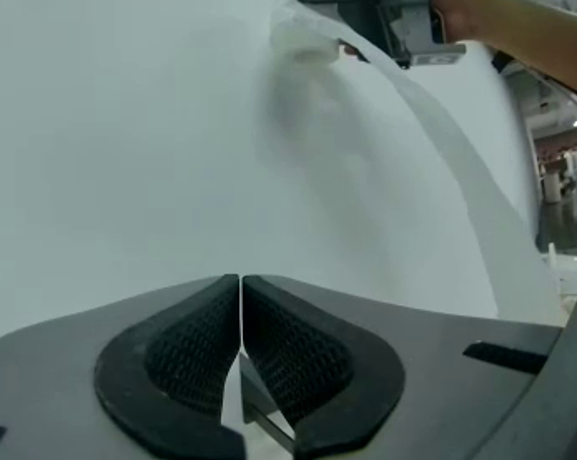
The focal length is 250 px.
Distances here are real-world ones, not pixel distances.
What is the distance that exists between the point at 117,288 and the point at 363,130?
37.0 cm

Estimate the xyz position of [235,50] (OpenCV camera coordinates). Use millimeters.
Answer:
(-52, -194, 222)

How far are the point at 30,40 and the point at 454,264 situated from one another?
0.84 metres

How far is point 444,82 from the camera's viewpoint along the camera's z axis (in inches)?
26.81

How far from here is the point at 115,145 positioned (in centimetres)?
16.1

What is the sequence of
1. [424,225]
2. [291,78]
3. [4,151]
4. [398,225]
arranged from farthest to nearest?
1. [424,225]
2. [398,225]
3. [291,78]
4. [4,151]

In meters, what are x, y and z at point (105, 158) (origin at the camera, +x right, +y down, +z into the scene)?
(-0.142, -0.049, 0.157)

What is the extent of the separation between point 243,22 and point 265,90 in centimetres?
9.5

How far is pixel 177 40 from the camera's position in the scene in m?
0.18

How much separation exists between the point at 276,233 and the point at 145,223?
131 millimetres

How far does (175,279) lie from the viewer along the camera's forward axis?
20.3 cm

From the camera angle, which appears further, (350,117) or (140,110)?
(350,117)

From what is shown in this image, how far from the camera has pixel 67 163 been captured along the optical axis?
13.9cm

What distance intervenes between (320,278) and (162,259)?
0.18 meters

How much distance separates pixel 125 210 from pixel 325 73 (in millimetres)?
312

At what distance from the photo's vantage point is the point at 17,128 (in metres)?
0.11

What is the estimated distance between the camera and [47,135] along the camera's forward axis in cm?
12.5

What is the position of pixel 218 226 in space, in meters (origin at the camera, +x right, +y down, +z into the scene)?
(-0.062, -0.001, 0.224)

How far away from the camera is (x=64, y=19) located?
109 millimetres

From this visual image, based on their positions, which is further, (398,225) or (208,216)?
(398,225)

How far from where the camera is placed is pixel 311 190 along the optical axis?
29.5 cm

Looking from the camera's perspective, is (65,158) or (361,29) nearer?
(65,158)

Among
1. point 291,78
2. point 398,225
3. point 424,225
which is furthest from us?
point 424,225
